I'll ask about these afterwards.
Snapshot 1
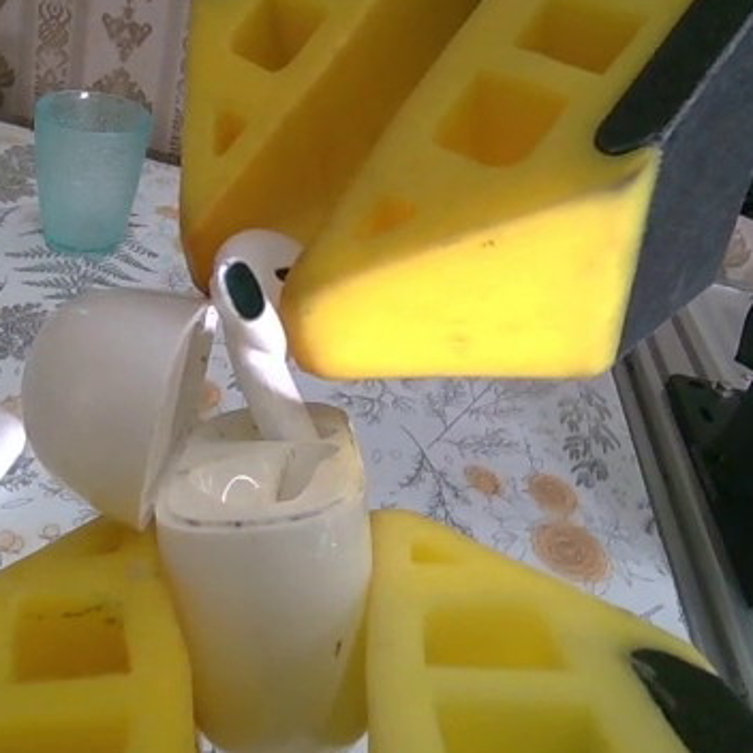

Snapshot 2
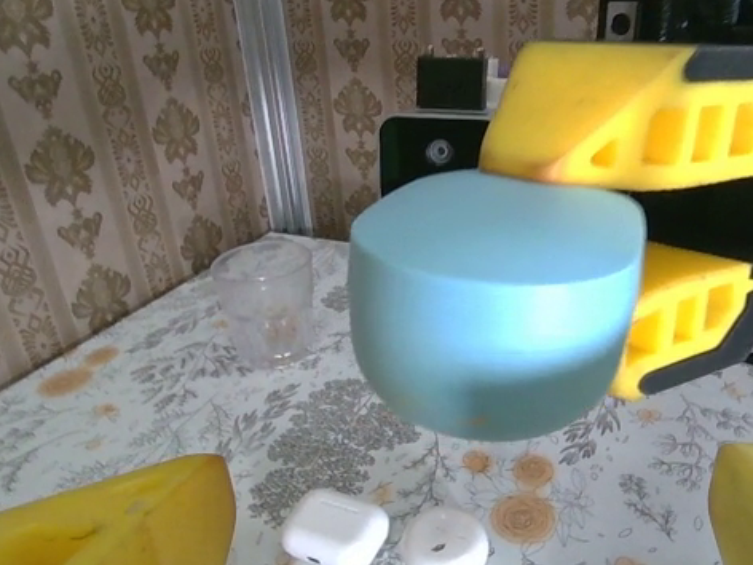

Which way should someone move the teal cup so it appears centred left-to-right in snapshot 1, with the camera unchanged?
Right.
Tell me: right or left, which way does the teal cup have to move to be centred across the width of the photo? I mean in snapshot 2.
Left.
